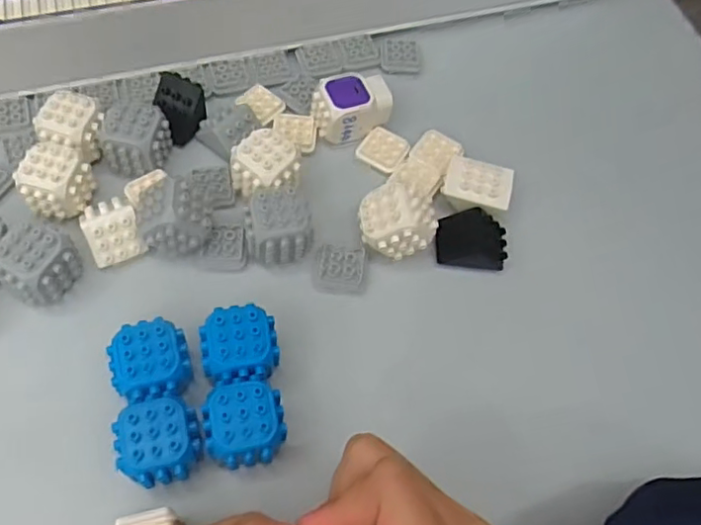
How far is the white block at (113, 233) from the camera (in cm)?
34.1
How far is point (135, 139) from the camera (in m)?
0.345
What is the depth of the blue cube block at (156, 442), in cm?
28.3
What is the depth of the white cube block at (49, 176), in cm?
34.5
